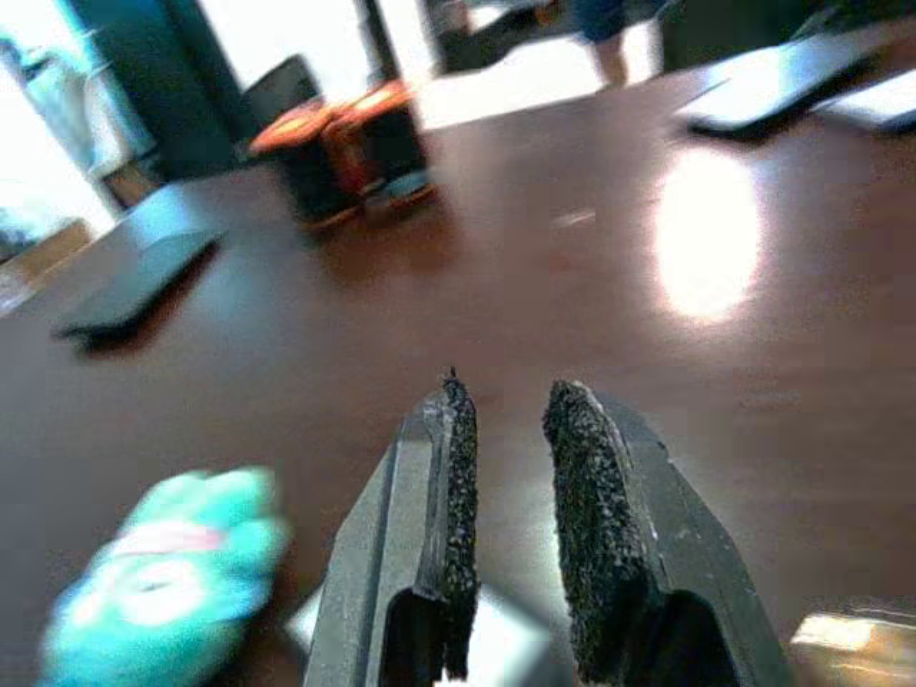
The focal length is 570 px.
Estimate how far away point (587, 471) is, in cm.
8.2
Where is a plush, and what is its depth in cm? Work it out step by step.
Position in the image: (165, 580)
Edges: (110, 542), (237, 647)
Apparent size = sqrt((237 - 110)^2 + (647 - 542)^2) = 165 px
Physical size: about 5.8 cm
Depth = focal length * physical size / apparent size = 570 * 5.8 / 165 = 20.0 cm
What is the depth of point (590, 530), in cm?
7.8
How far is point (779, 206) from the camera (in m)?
0.315
